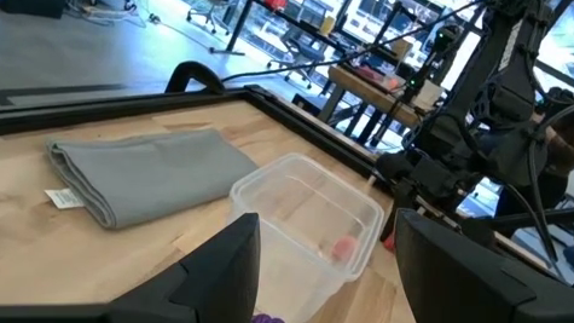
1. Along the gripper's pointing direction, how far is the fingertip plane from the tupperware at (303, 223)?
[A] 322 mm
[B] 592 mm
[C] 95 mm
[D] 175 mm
A
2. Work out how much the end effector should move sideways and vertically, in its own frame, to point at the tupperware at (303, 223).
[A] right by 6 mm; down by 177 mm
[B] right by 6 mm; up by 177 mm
A
